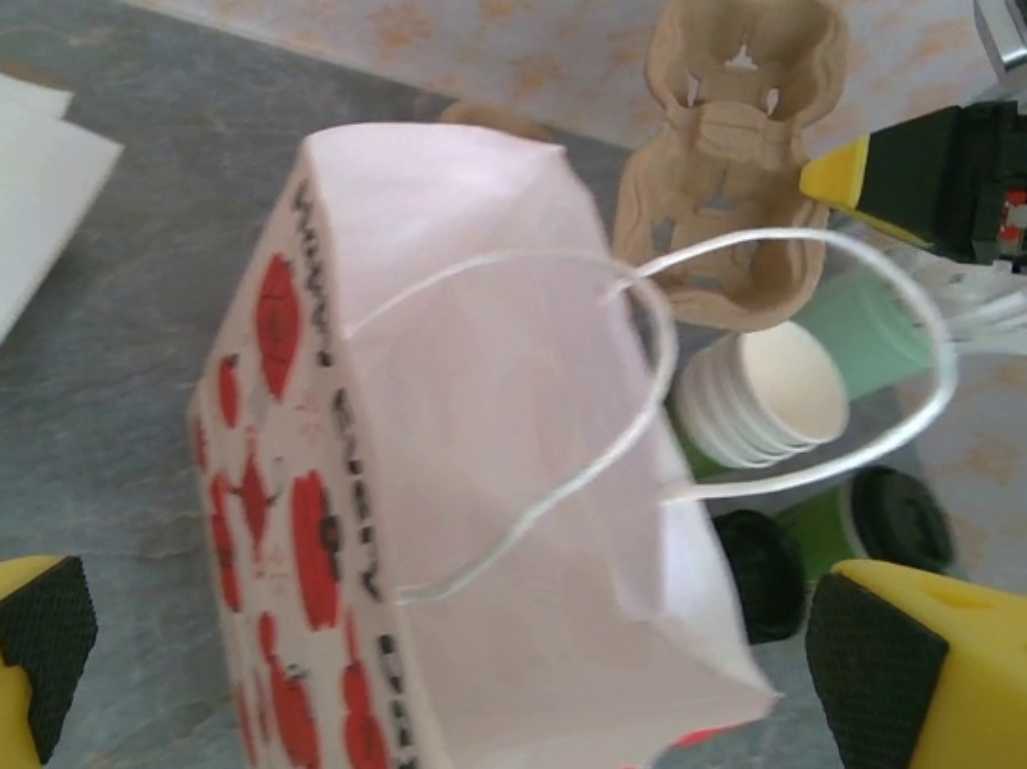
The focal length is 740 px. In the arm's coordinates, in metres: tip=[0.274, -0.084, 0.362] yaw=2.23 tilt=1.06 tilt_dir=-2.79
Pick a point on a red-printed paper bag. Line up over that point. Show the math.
Red-printed paper bag: pixel (620, 600)
Spot straight below the gripper: (123, 709)
Error right in the image ≈ 0.143 m
Error up in the image ≈ 0.030 m
Image right, in the arm's axes = (cos(yaw), sin(yaw)) = (cos(2.23), sin(2.23)) = (-0.612, 0.790)
Image up, in the arm's axes = (-sin(yaw), cos(yaw)) = (-0.790, -0.612)
Move = error right * image right + error up * image up = 0.143 * (-0.612, 0.790) + 0.030 * (-0.790, -0.612) = (-0.111, 0.095) m
New position = tip + move = (0.274, -0.084) + (-0.111, 0.095) = (0.163, 0.011) m
Distance to move = sqrt((-0.111)^2 + 0.095^2) = 0.146 m
Already lined up (within 0.02 m)? 0.146 >= 0.02, so no
